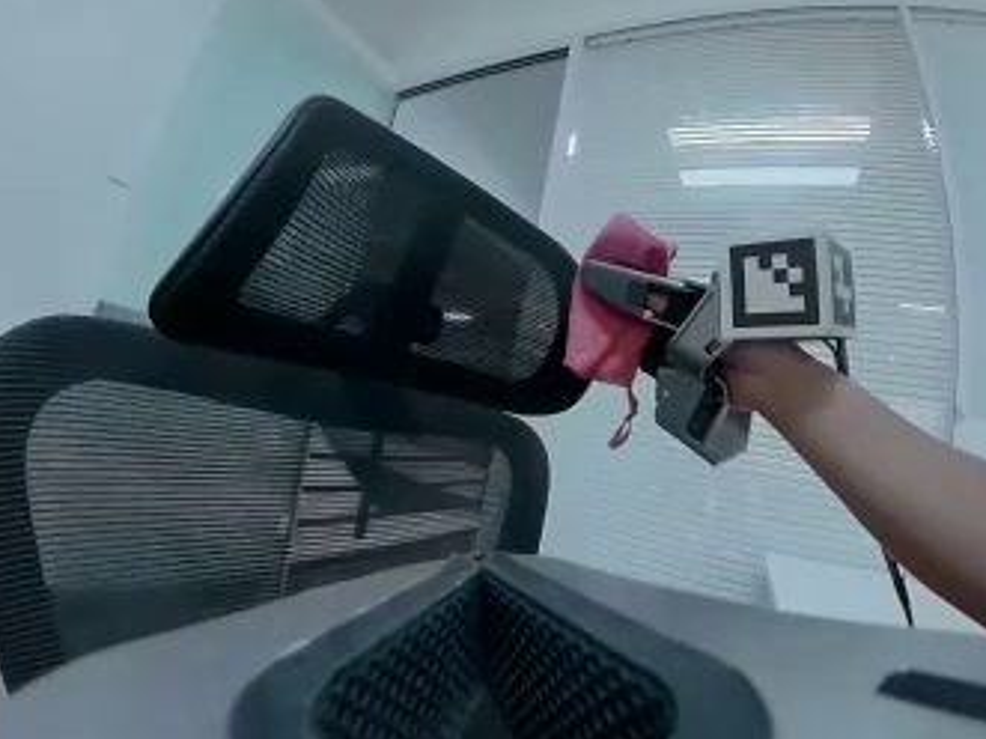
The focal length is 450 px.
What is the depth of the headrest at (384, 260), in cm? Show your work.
Physical span ≈ 17.2 cm
Edge pixels: (360, 377), (409, 144)
Span in the image = √((409 - 360)² + (377 - 144)²) = 238 px
Depth = focal length × physical span / span in the image = 450 × 17.2 / 238 = 32.5 cm
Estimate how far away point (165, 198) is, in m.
1.255
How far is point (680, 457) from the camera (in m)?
1.041
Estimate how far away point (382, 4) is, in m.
2.022
